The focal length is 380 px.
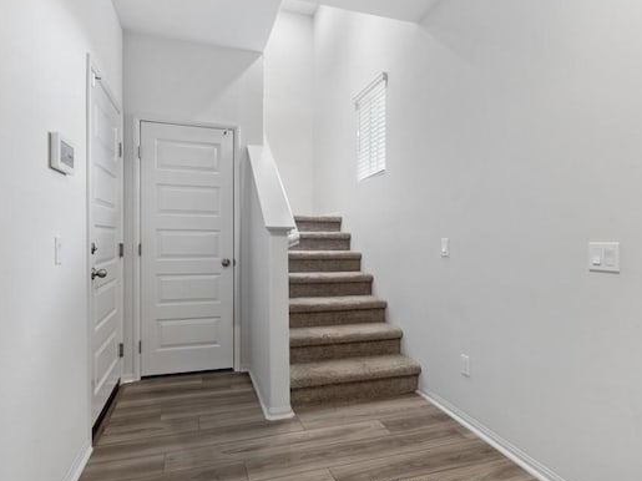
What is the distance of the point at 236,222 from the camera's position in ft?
10.7

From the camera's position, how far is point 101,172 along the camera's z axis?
238 cm

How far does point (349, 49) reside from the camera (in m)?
3.99

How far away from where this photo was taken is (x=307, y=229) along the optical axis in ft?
13.4

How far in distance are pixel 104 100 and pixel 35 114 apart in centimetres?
115

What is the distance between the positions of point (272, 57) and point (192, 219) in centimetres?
280

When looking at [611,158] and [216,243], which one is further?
[216,243]

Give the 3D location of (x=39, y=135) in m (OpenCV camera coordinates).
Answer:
(-1.08, -0.40, 1.41)

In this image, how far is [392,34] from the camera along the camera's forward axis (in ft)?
10.3

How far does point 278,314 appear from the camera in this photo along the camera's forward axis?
2374 mm

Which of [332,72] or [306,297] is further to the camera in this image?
[332,72]

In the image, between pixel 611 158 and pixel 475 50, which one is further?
pixel 475 50

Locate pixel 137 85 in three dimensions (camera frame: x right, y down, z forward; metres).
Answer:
(-1.48, -1.26, 3.00)

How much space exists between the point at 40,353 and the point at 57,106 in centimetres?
102

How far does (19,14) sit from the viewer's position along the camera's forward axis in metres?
1.24

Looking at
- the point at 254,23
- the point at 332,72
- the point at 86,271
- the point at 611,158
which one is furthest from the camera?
the point at 332,72

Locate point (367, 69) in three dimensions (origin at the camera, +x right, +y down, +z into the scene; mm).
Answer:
(436, -1642, 3618)

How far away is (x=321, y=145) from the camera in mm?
4771

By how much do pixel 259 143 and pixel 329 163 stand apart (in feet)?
4.39

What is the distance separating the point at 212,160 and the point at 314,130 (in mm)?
2124

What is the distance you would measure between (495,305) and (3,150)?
2243 millimetres

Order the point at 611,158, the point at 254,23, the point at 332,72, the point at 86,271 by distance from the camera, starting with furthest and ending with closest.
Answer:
the point at 332,72
the point at 254,23
the point at 86,271
the point at 611,158

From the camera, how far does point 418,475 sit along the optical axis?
6.01ft
